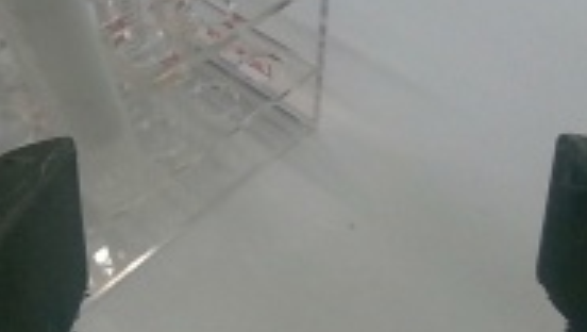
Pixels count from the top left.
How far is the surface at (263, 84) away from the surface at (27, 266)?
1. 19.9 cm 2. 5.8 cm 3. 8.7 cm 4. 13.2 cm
1
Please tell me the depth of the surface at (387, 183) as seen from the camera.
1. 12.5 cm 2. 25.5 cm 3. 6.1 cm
2
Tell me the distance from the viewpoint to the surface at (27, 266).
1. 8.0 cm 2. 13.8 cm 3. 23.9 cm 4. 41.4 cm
1
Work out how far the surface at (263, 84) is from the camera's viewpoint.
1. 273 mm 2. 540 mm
1
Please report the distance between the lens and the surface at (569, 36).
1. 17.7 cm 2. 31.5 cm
2
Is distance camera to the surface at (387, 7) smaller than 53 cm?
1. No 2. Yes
2
